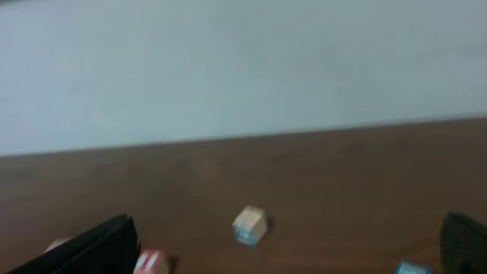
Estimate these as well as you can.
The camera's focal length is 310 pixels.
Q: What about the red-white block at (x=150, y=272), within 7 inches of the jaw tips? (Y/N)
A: N.
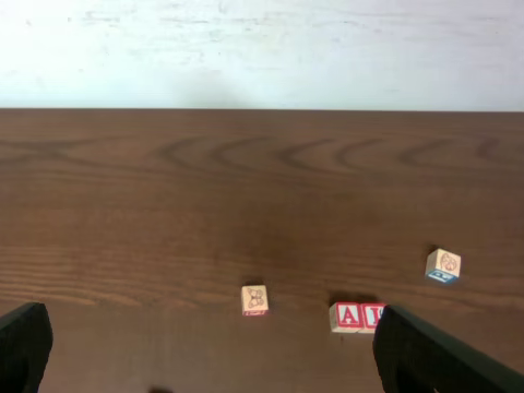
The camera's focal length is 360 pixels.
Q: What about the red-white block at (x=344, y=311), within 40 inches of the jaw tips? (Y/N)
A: Y.
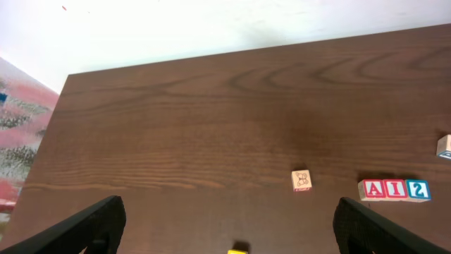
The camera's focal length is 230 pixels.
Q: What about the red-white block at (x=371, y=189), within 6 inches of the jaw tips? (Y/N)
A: N.
